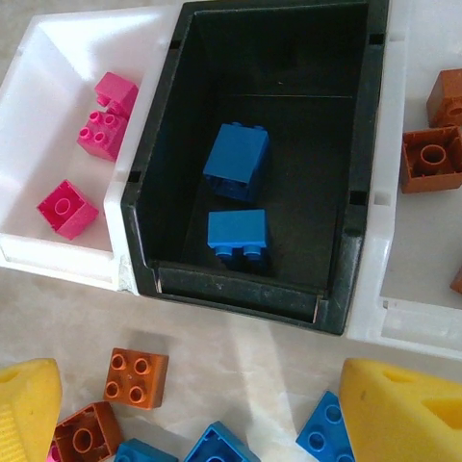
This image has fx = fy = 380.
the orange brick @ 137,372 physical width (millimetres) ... 35
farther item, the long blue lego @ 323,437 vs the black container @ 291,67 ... black container
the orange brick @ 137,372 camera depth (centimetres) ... 23
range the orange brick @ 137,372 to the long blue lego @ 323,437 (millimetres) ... 109
